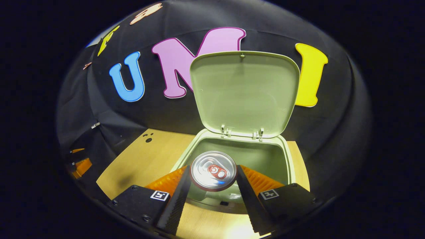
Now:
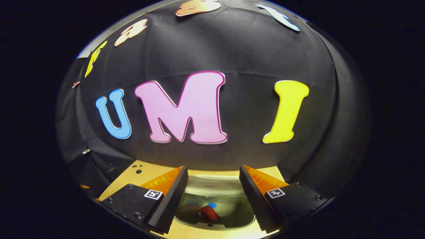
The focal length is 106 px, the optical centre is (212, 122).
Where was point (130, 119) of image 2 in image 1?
[144, 79]
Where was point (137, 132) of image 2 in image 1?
[151, 90]
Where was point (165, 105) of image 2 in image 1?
[183, 57]
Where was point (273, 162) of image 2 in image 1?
[293, 135]
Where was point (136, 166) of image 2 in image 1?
[147, 135]
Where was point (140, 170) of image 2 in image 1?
[150, 139]
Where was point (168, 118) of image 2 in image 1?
[185, 69]
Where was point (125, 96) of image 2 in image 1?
[141, 57]
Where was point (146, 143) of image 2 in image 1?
[159, 104]
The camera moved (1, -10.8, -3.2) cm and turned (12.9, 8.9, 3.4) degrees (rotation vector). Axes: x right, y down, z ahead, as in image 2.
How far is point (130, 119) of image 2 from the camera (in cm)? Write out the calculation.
Match in image 1: (144, 79)
Lens distortion: too large to triangulate
Estimated depth ≈ 39.9 cm
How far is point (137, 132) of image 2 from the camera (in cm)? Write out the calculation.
Match in image 1: (151, 90)
Lens distortion: too large to triangulate
Estimated depth ≈ 43.9 cm
